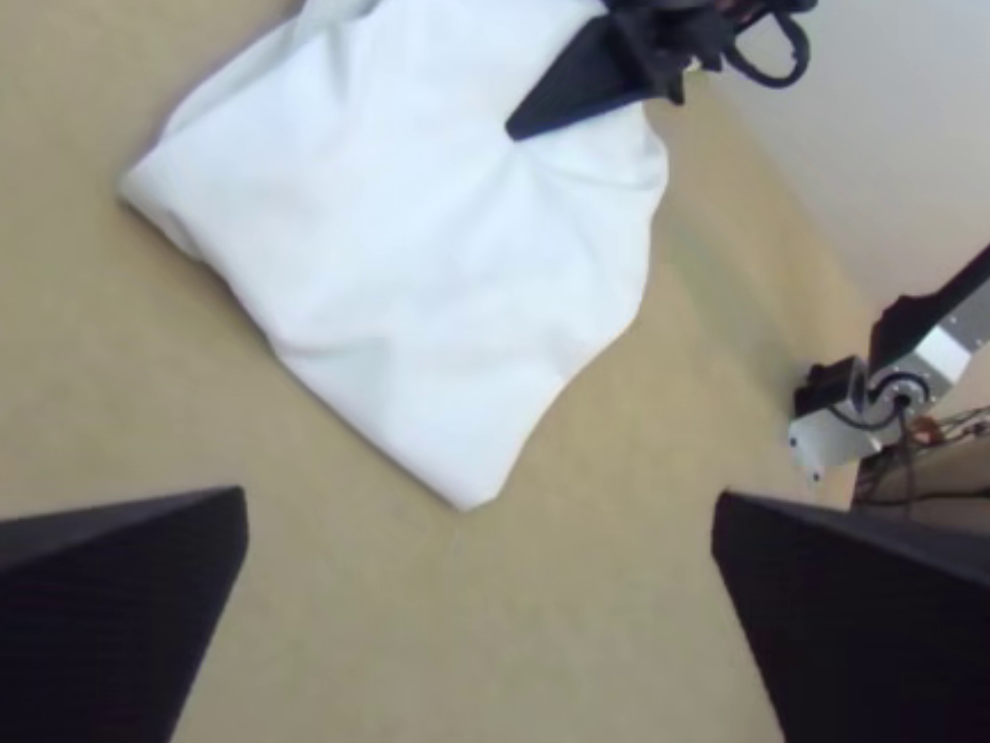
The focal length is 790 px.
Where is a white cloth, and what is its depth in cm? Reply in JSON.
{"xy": [420, 241], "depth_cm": 38.1}
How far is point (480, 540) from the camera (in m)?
0.37
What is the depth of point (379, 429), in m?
0.35
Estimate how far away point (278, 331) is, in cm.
33.5
